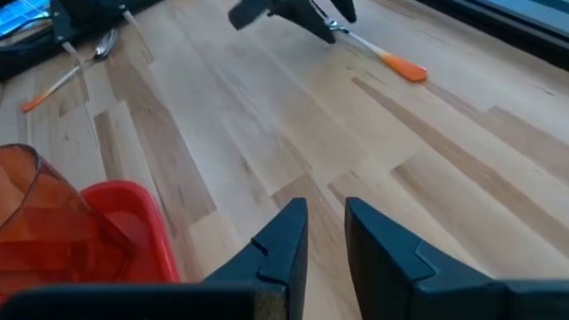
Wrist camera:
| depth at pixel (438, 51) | 35.1 cm |
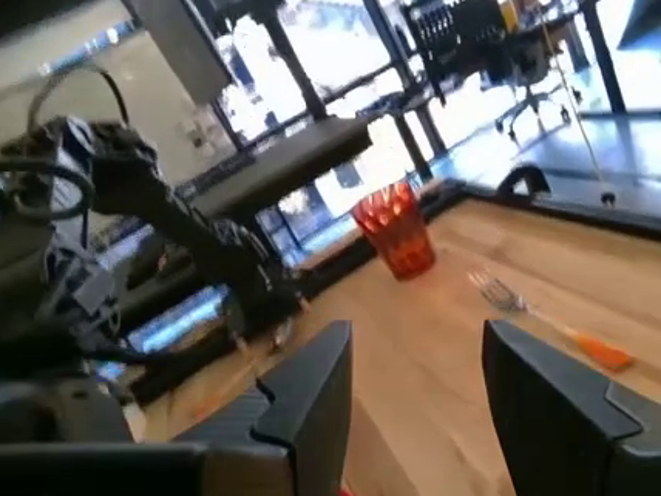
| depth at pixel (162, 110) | 309.1 cm |
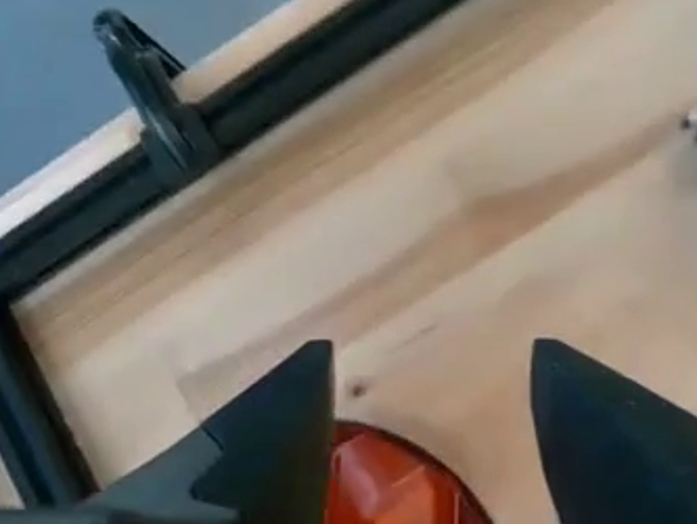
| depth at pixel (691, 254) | 25.6 cm |
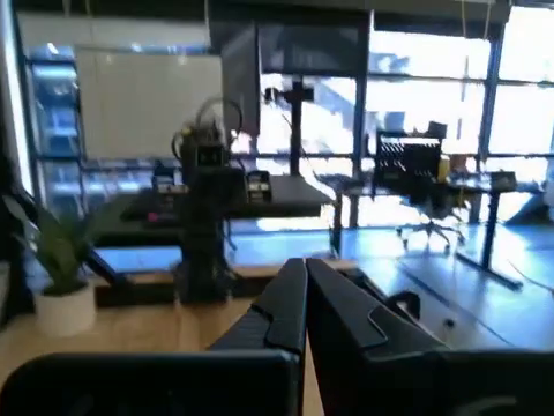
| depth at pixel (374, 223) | 374.4 cm |
